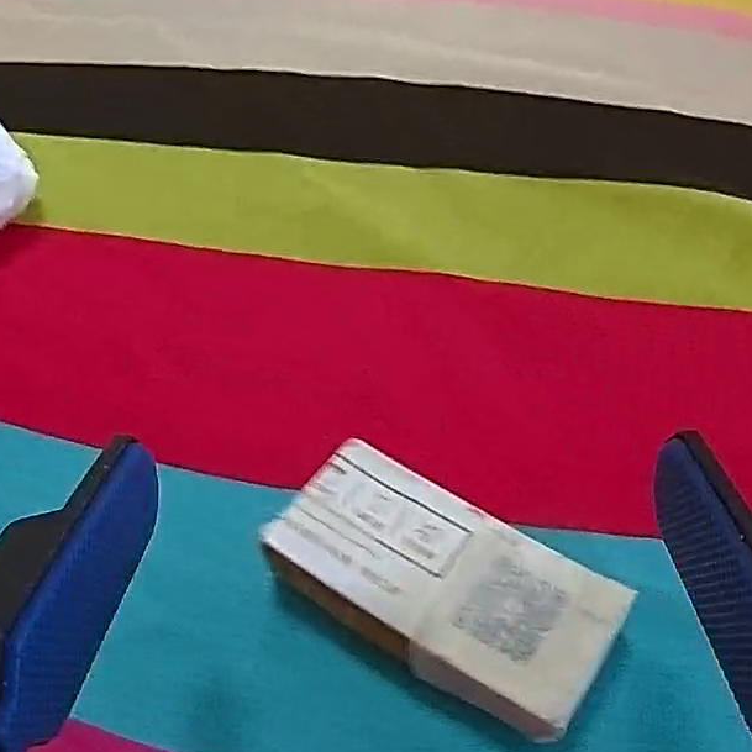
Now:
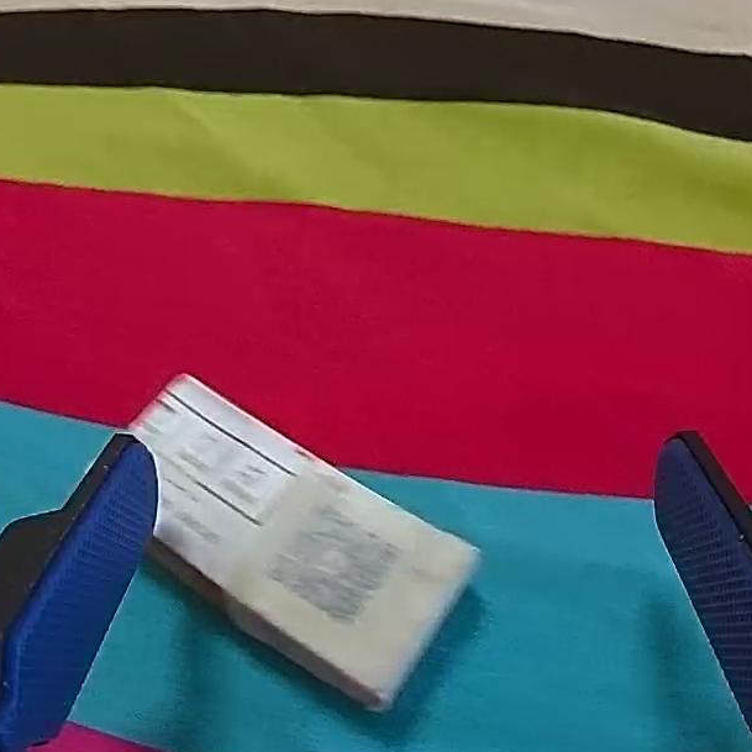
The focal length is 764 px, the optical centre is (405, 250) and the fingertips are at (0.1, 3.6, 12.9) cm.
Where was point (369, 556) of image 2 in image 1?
[542, 602]
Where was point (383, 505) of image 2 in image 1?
[551, 556]
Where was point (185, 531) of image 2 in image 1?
[368, 586]
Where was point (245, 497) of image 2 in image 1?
[425, 553]
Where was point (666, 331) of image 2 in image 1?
out of view
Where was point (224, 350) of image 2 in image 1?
[364, 412]
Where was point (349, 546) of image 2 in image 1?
[524, 593]
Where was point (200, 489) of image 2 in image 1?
[380, 546]
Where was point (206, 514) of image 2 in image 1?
[389, 569]
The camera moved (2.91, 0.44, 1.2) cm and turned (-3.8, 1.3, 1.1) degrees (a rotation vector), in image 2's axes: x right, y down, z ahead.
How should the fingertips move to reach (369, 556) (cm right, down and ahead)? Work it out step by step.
In image 1: (542, 602)
Lens distortion: too large to triangulate
Depth ≈ 12.1 cm
Right of the camera ≈ -0.6 cm
Down from the camera ≈ 5.1 cm
From the fingertips = (right, down, depth) − fingertips = (-0.6, 5.1, 12.1) − (0.1, 3.6, 12.9) = (-0.7, 1.5, -0.8) cm
Would closing now pinch that exact spot? maybe
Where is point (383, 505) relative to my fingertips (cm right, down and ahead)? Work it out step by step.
In image 1: (551, 556)
Lens distortion: noticeable, but triangulation still works here
Without the rotation = (551, 556) rotated by (3.8, -1.3, -1.1) degrees = (535, 495)
Shift in x = 535 − 383 = 152 px
Pixels from centre = 535 − 405 = 130 px
Depth = (focal length × move right − pixels from centre × move ahead) ÷ shift = (764 × 2.91 − 130 × 1.2) ÷ 152 = (2223.24 − 156) ÷ 152 = 2067.24 ÷ 152 = 13.6 cm
Right of the camera ≈ -0.4 cm
Down from the camera ≈ 4.7 cm
From the fingertips = (right, down, depth) − fingertips = (-0.4, 4.7, 13.6) − (0.1, 3.6, 12.9) = (-0.5, 1.1, 0.7) cm
Would closing now pinch that exact spot? maybe
